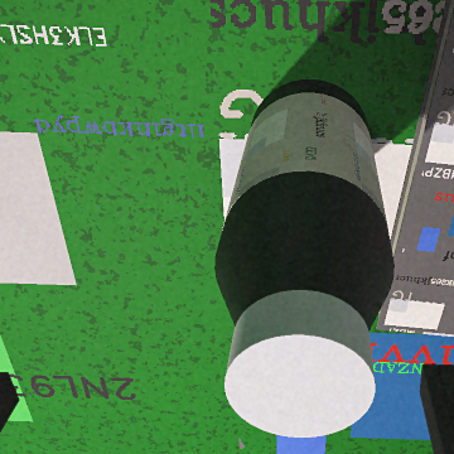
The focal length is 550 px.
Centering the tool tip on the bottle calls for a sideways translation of 1.3 centimeters right.
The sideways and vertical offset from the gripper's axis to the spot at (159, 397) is 6.7 centimeters left and 16.7 centimeters down.
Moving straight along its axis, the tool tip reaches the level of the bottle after 3.8 centimeters.
